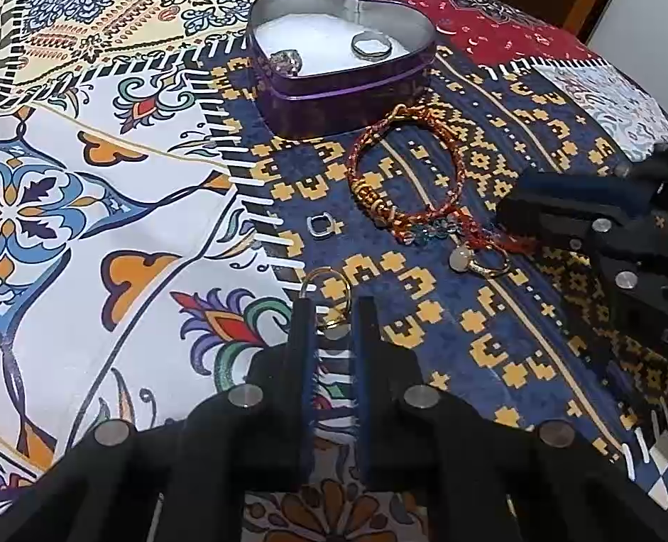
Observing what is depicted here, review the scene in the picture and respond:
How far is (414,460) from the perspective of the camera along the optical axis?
0.073 metres

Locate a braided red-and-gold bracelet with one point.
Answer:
(402, 170)

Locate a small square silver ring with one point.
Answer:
[320, 226]

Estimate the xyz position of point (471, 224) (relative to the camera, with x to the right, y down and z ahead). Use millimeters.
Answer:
(56, -18, 172)

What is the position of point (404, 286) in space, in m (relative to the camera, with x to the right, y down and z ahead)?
(0.025, 0.006, 0.158)

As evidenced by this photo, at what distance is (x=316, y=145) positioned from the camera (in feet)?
0.622

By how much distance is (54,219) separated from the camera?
136 mm

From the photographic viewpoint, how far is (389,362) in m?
0.098

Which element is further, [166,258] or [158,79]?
[158,79]

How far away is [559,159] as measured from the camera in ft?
0.631

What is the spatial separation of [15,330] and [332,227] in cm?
11.9

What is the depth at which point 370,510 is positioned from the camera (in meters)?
0.102

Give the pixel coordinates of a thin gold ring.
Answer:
[328, 295]

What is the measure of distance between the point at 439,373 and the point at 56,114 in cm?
21.6

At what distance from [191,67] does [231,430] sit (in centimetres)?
21.0

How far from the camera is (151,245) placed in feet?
0.476

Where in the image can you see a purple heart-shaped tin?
(343, 69)

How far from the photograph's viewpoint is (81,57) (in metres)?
0.202

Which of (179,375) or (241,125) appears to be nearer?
(179,375)

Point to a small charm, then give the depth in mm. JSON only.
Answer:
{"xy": [285, 61], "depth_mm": 182}

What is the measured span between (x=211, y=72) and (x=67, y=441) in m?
0.197

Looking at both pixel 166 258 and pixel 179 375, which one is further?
pixel 166 258
